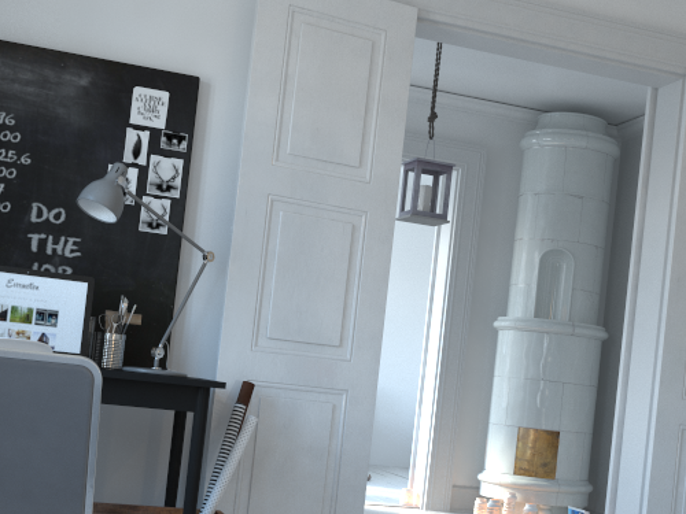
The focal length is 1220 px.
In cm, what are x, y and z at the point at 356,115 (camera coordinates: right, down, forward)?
(6, -56, 491)

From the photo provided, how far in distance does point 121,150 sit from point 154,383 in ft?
3.57

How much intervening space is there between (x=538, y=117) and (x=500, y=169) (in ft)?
1.47

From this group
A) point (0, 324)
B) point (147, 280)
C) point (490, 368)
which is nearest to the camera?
point (0, 324)

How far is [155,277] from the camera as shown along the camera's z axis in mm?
4724

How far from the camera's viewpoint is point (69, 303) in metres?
4.32

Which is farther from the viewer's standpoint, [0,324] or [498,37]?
[498,37]

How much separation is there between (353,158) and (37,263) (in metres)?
1.26

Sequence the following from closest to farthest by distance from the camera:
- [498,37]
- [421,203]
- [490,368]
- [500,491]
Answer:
[498,37], [421,203], [500,491], [490,368]

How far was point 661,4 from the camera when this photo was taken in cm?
542

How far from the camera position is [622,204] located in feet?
28.0

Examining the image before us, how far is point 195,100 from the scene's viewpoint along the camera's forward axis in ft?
15.8

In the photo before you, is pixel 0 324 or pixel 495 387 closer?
pixel 0 324

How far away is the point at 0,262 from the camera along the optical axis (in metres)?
4.59

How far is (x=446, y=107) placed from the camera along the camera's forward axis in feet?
27.4

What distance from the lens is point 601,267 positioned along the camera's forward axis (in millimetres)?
8050

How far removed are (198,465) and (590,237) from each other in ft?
14.8

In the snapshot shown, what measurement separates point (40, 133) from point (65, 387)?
2.49m

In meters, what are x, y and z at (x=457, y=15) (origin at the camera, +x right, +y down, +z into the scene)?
(0.48, -1.00, 5.12)

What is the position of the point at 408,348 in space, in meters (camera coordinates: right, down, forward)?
(0.66, 0.93, 12.32)

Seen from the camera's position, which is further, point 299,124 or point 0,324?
point 299,124

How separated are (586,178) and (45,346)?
518cm

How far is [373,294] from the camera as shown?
4902 mm
